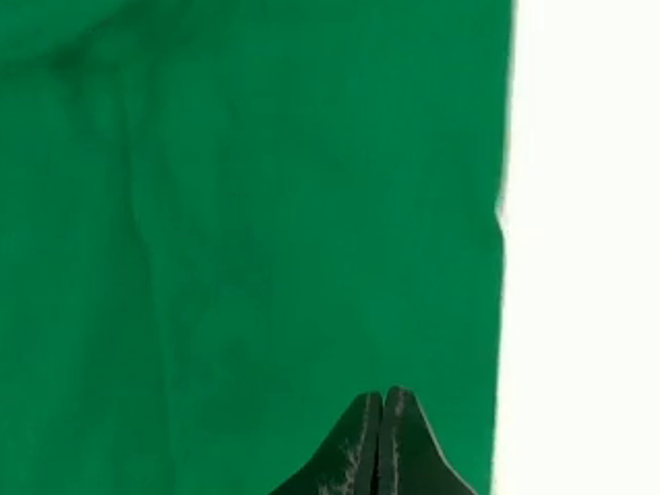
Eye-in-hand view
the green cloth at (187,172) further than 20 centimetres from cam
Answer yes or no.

Yes

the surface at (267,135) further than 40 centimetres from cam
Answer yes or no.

No

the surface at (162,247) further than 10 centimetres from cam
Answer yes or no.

Yes

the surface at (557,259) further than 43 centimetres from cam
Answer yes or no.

No

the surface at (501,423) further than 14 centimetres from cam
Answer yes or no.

Yes

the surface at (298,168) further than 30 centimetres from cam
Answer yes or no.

No

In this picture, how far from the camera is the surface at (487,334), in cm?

27.1

